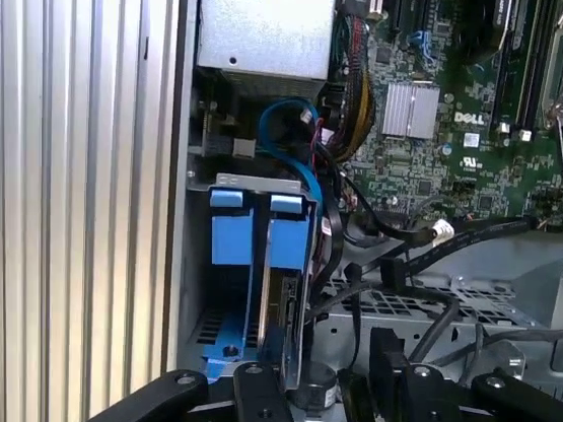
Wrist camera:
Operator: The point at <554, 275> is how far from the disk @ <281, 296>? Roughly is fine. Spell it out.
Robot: Two hundred ten millimetres.
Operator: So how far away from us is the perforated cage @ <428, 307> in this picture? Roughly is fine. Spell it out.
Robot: Three hundred ten millimetres.
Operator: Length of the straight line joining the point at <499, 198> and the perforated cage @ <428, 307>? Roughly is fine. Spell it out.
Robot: One hundred twenty-five millimetres.
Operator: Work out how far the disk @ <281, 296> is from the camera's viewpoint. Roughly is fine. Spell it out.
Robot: Two hundred twenty-five millimetres.
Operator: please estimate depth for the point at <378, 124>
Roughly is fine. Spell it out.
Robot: Three hundred thirty-seven millimetres.
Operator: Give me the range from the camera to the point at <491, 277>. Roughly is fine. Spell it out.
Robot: Three hundred seventy-three millimetres.
